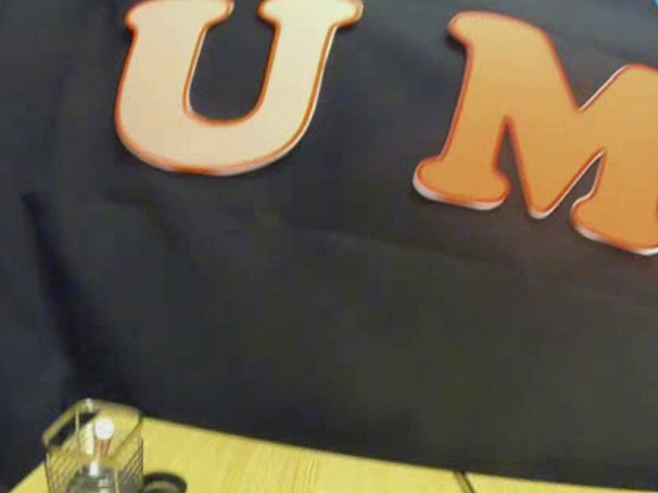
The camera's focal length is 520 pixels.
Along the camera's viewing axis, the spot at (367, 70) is 572 mm out.
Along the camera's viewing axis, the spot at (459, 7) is 560 mm out.
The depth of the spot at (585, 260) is 578 mm.
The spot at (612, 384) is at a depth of 589 mm.
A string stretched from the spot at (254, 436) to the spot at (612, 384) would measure 500 mm.
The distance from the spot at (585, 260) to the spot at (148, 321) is 560 mm.
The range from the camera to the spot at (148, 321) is 620 mm.
